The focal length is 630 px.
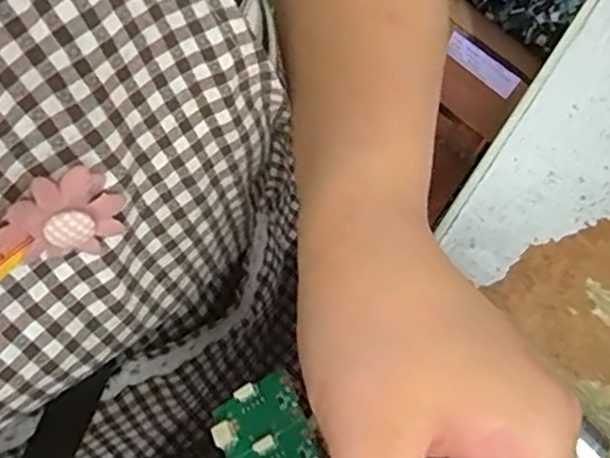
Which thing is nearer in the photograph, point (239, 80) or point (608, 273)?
point (239, 80)

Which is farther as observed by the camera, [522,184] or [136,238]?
[522,184]

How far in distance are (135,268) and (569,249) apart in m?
0.182

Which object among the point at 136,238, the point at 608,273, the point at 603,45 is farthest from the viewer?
the point at 603,45

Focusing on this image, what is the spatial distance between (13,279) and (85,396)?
151 millimetres

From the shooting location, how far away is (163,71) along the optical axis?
20.8 cm

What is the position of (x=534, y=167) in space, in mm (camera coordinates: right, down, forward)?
(106, -28, 284)

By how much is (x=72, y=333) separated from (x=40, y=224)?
0.051 meters

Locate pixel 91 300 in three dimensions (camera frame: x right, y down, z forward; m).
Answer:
(-0.075, 0.025, 0.234)

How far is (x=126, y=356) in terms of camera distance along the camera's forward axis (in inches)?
13.71

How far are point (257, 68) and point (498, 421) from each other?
0.472 feet

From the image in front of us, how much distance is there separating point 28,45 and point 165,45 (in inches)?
1.54

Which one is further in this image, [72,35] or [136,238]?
[136,238]

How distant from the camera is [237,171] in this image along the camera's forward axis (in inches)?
9.92

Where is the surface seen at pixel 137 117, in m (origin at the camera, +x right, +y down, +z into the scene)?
(-0.053, -0.036, 0.210)

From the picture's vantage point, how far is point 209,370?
390 millimetres

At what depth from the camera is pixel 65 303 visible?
9.01 inches

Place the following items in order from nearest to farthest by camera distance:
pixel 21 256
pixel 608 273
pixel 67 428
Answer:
1. pixel 21 256
2. pixel 608 273
3. pixel 67 428

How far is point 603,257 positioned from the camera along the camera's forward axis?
0.885 ft

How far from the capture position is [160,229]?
9.49 inches

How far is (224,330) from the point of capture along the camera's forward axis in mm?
369

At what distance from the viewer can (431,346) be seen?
159 millimetres
